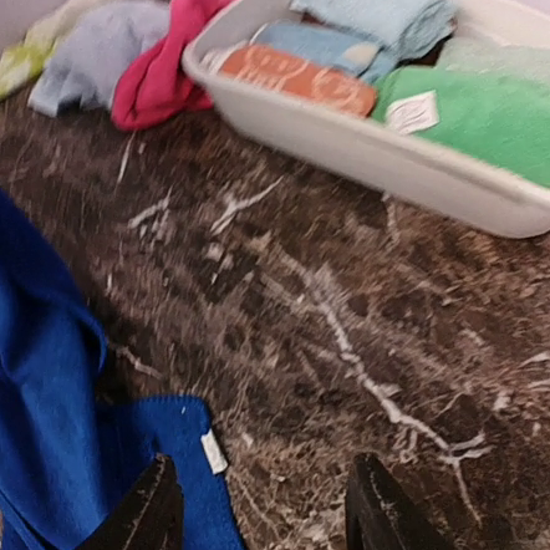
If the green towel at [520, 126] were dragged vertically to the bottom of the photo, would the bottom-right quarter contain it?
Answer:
Yes
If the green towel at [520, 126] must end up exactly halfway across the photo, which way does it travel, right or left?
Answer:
Left
